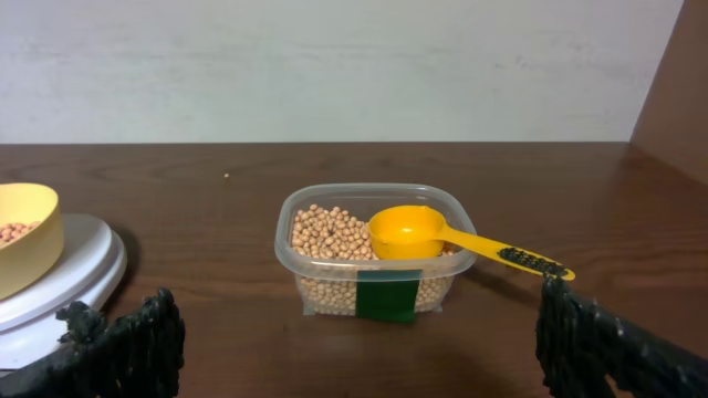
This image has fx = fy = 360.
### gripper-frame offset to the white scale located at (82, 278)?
left by 8.5 in, then down by 4.2 in, then forward by 6.2 in

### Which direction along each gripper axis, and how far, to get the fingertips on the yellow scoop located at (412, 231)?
right by 2.0 in, then down by 3.4 in, then forward by 7.9 in

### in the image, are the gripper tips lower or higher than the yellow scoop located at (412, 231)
lower

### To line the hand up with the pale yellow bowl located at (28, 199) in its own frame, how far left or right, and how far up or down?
left by 11.1 in, then down by 2.3 in

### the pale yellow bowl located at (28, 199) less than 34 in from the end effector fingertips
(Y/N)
Y

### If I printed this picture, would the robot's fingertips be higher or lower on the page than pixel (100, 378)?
higher

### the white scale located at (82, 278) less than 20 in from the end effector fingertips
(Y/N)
Y

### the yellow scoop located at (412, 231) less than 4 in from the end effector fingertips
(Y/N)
N

